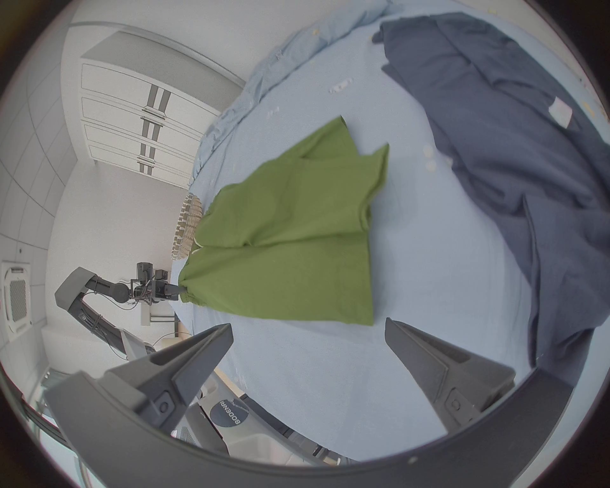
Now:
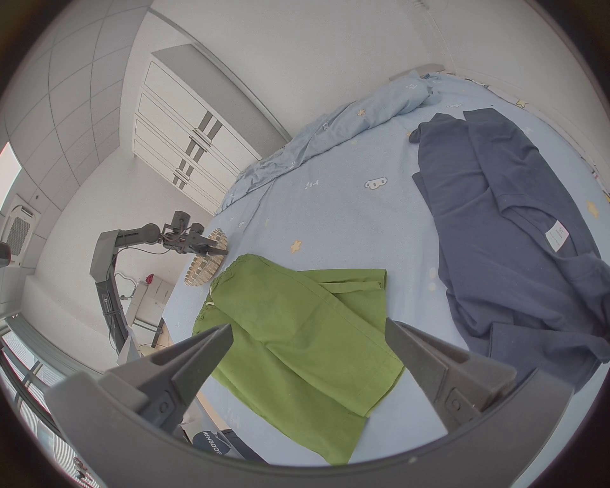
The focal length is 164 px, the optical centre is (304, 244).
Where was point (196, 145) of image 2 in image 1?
[151, 123]
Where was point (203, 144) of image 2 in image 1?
[157, 119]
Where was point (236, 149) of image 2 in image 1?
[193, 113]
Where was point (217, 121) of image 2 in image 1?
[165, 91]
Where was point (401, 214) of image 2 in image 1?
[375, 103]
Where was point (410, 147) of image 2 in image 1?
[374, 47]
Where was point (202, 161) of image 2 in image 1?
[162, 138]
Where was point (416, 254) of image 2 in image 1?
[402, 135]
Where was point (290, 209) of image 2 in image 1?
[254, 144]
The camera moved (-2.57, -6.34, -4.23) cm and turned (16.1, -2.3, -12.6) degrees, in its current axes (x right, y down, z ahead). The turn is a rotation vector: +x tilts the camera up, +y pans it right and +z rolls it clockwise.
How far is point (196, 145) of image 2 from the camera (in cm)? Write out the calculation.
Match in image 1: (151, 123)
Lens distortion: too large to triangulate
Depth by eye ~ 131.5 cm
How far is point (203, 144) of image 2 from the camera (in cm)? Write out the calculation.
Match in image 1: (157, 119)
Lens distortion: too large to triangulate
Depth by eye ~ 129.3 cm
